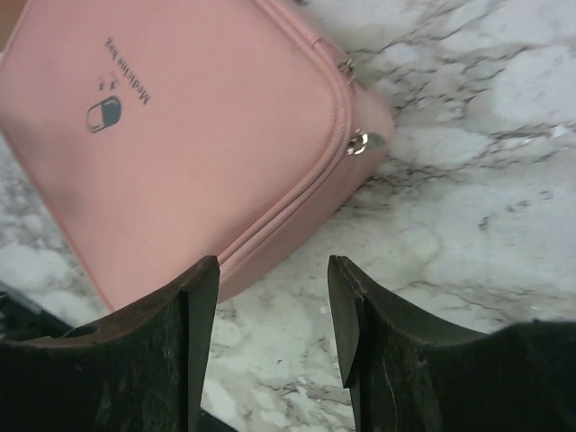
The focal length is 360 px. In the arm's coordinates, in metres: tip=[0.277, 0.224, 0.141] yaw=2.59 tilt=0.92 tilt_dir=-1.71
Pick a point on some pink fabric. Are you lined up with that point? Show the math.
Pink fabric: at (178, 130)
Spot straight below the gripper: (357, 231)
Offset right in the image ≈ -0.070 m
Offset up in the image ≈ 0.064 m
Image right, in the arm's axes = (cos(yaw), sin(yaw)) = (cos(2.59), sin(2.59)) = (-0.852, 0.524)
Image up, in the arm's axes = (-sin(yaw), cos(yaw)) = (-0.524, -0.852)
Move = offset right × image right + offset up × image up = -0.070 × (-0.852, 0.524) + 0.064 × (-0.524, -0.852) = (0.026, -0.091) m
New position = tip + move = (0.277, 0.224) + (0.026, -0.091) = (0.303, 0.133) m
Length of the move = √(0.026² + (-0.091)²) = 0.095 m
Lined up (within 0.02 m)? 0.095 ≥ 0.02, so no
